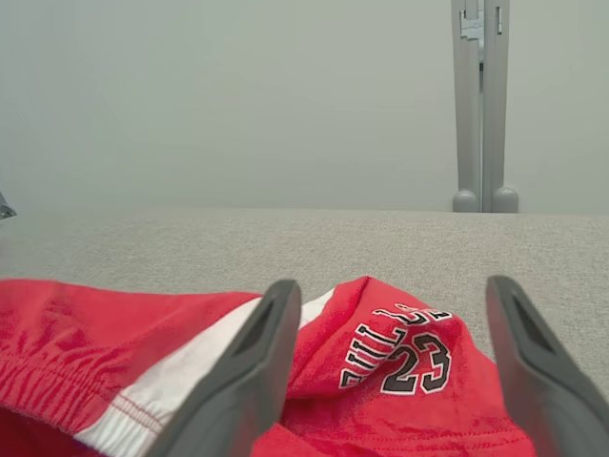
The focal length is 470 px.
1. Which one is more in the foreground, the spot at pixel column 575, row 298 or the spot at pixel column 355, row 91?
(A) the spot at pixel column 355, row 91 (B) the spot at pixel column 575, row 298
(B) the spot at pixel column 575, row 298
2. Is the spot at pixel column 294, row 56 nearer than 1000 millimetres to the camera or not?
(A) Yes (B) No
(A) Yes
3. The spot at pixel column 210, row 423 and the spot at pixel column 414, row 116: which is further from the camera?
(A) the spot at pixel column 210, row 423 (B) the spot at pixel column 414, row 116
(B) the spot at pixel column 414, row 116
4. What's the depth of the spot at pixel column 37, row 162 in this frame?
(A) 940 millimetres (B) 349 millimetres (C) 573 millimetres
(A) 940 millimetres
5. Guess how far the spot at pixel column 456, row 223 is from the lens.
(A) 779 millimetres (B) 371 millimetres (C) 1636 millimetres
(B) 371 millimetres
